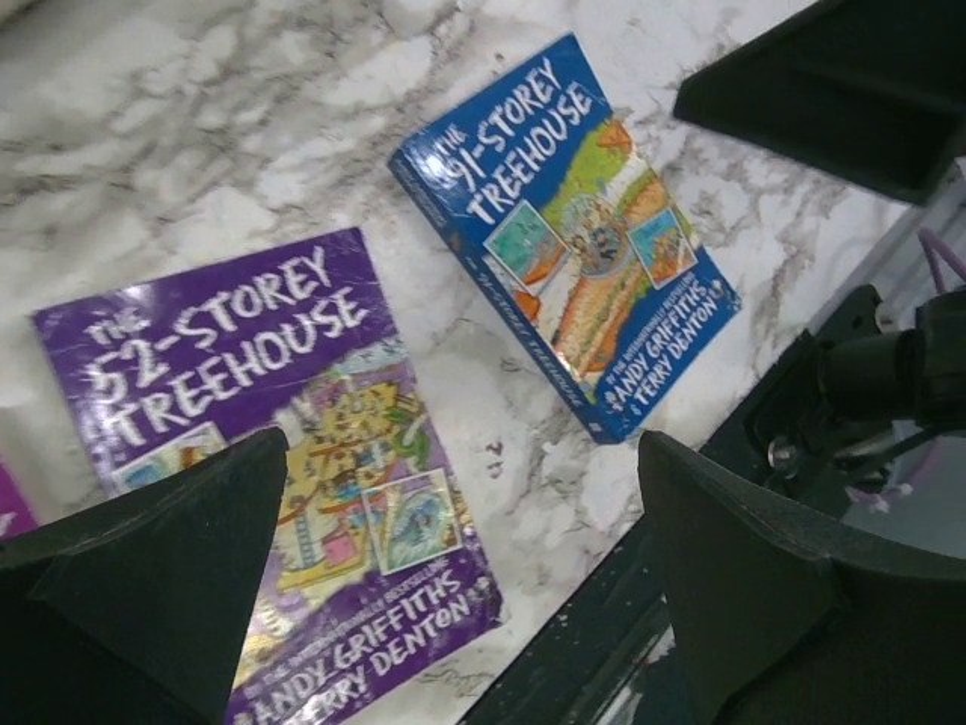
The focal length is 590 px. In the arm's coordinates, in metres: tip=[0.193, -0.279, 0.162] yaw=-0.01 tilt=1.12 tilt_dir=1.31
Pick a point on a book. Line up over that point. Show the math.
Book: pixel (532, 180)
Going straight down, the gripper lands at: (341, 459)
Error right in the image ≈ 0.094 m
Error up in the image ≈ 0.150 m
Image right, in the arm's axes = (cos(yaw), sin(yaw)) = (cos(-0.01), sin(-0.01)) = (1.000, -0.010)
Image up, in the arm's axes = (-sin(yaw), cos(yaw)) = (0.010, 1.000)
Move = error right × image right + error up × image up = 0.094 × (1.000, -0.010) + 0.150 × (0.010, 1.000) = (0.096, 0.149) m
New position = tip + move = (0.193, -0.279) + (0.096, 0.149) = (0.289, -0.130) m
Length of the move = √(0.096² + 0.149²) = 0.177 m
Lined up already (within 0.02 m)? 0.177 ≥ 0.02, so no
